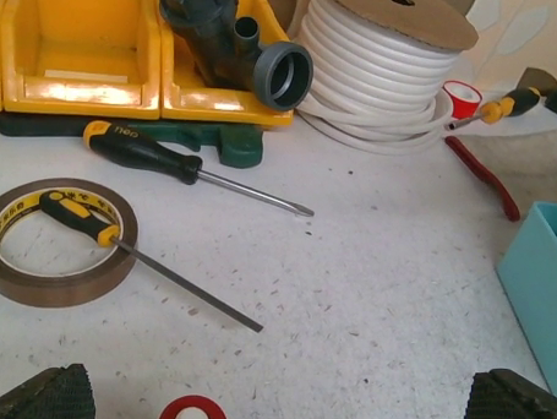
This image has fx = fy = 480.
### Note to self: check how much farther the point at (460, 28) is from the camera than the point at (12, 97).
100 millimeters.

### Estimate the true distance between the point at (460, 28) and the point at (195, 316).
376 millimeters.

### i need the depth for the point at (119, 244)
311 millimeters.

